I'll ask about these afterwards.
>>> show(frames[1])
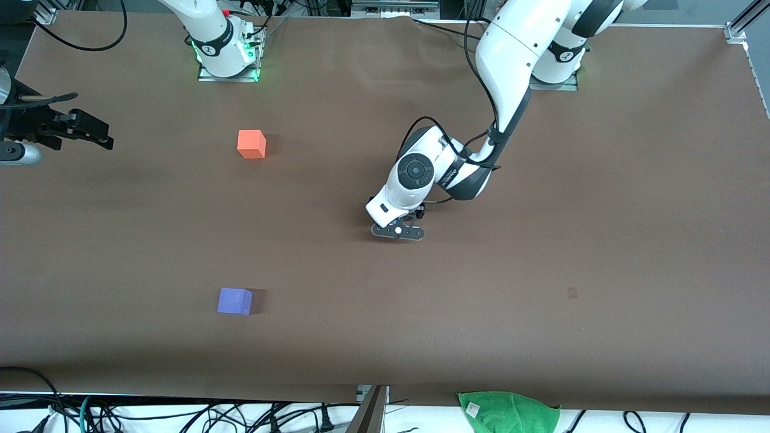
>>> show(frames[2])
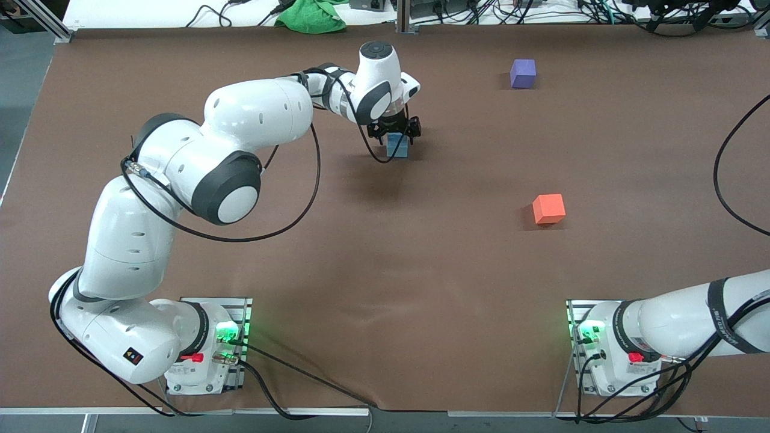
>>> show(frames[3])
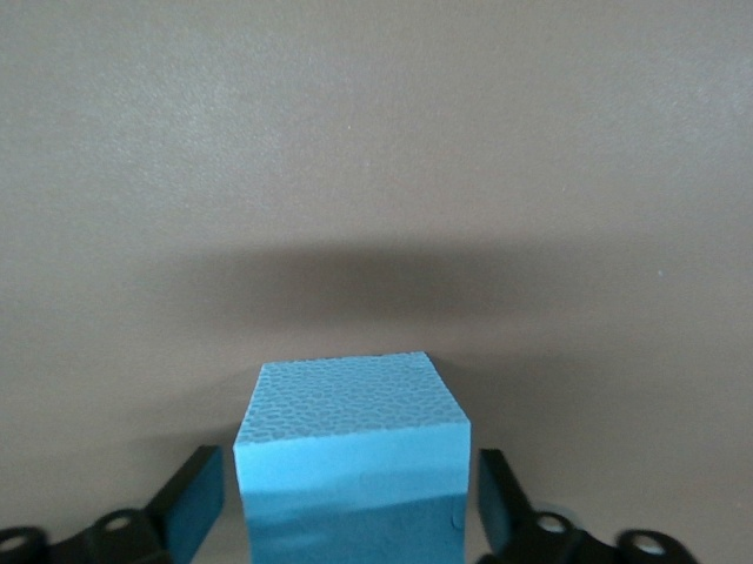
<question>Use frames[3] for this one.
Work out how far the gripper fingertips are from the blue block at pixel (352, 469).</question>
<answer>I'd put it at 4.9 cm.</answer>
